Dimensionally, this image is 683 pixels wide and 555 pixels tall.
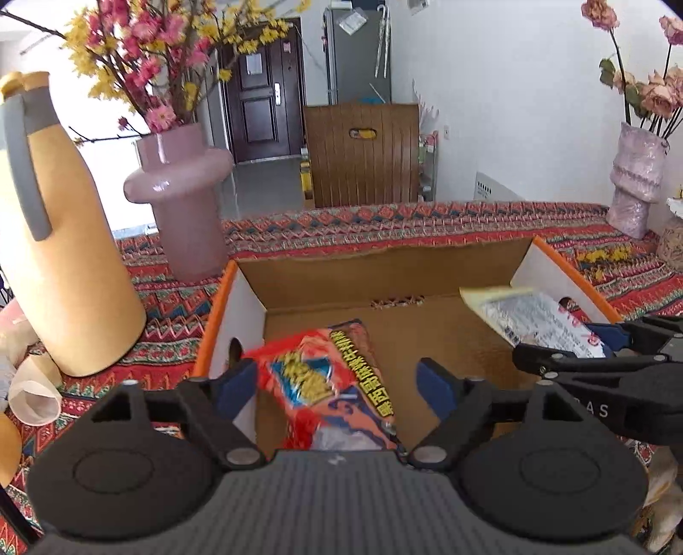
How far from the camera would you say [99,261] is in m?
0.244

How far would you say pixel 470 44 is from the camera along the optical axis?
112.3 cm

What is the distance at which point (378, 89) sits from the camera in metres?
2.506

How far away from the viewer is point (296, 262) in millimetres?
302

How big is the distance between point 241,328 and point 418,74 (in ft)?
7.590

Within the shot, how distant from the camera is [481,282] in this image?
33.4 centimetres

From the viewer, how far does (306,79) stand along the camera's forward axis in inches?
149.87

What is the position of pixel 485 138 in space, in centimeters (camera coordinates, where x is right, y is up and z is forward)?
(68.9, 67.9, 126.2)

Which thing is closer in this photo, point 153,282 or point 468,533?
point 468,533

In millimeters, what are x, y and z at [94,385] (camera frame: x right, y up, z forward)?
(-251, -104, 246)

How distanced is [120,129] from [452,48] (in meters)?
1.751

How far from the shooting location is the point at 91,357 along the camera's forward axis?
248 mm

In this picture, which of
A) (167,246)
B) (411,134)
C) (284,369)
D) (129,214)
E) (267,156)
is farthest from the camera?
(267,156)

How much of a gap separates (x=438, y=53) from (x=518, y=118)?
2.911ft

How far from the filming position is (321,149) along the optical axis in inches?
39.79

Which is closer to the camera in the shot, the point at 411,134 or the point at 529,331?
the point at 529,331

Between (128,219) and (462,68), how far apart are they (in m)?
2.741

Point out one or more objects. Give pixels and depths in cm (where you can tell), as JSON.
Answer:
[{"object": "red snack bag", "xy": [329, 384], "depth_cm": 21.3}, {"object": "open cardboard box", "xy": [384, 273], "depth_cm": 31.8}, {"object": "tall yellow jug", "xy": [56, 239]}]
